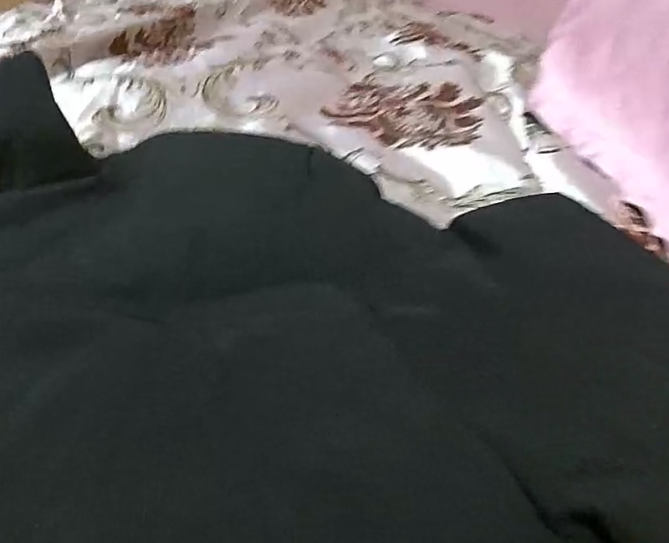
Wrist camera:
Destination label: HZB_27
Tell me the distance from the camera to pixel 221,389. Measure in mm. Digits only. 164
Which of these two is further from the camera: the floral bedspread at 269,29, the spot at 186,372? floral bedspread
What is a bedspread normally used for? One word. Covering
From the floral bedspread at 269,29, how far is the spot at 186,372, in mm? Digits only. 594
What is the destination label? HZB_27
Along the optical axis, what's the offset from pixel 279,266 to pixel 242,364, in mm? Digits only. -43
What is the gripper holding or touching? No gripper is visible, so I can't see it holding or touching anything.
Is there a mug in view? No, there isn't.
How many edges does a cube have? Twelve edges
